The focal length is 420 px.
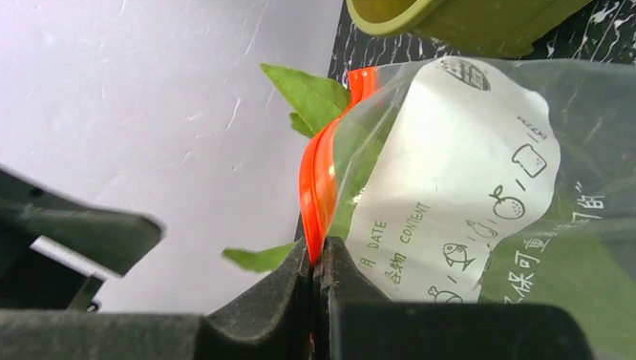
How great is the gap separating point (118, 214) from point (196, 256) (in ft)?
1.853

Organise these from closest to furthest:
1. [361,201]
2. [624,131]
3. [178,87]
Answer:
[361,201] < [624,131] < [178,87]

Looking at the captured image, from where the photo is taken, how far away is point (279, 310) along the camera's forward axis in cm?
8.1

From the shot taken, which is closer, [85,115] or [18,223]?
[18,223]

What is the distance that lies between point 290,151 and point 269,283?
68.4 centimetres

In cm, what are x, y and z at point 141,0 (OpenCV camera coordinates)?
(-25.5, -26.0, 62.1)

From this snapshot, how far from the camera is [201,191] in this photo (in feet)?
2.373

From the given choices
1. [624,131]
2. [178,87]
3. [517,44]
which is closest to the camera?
[624,131]

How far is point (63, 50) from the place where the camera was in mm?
593

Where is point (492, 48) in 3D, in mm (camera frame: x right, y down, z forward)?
(160, -121, 376)

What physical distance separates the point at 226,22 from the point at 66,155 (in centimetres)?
31.5

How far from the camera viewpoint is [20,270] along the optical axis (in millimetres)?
232

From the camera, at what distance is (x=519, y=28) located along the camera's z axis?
0.352 metres

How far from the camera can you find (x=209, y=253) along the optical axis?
0.756 meters

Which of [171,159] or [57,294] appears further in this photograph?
[171,159]

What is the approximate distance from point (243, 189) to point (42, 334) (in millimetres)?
732

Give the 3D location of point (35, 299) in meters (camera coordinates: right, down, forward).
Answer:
(-0.157, 0.067, 0.235)

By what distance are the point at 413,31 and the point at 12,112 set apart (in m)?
0.552

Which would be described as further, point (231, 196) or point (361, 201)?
point (231, 196)

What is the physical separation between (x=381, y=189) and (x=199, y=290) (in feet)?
2.282

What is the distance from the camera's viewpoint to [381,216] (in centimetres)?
14.2

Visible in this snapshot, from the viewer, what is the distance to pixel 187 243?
0.733 meters

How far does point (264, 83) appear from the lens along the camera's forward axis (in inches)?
28.69
